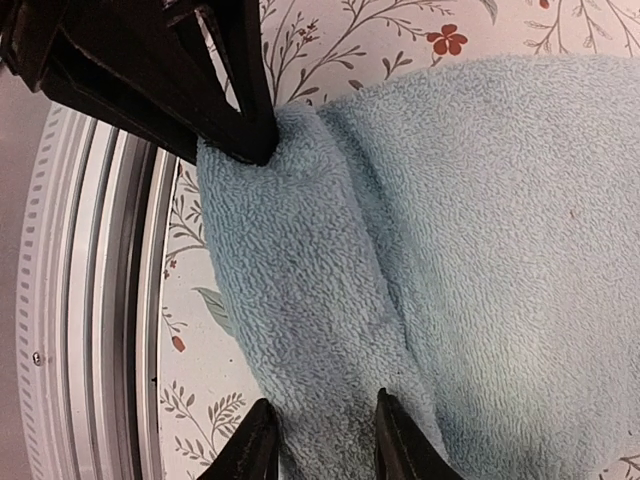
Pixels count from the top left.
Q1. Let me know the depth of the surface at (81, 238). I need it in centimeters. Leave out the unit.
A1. 17.9

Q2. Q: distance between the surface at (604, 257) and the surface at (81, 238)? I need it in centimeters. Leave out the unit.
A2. 26.5

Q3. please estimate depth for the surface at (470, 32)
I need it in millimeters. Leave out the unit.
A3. 129

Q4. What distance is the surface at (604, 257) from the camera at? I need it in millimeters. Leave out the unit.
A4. 89

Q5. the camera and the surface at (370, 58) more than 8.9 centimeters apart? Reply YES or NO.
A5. YES

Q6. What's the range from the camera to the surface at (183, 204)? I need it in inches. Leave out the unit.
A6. 6.2

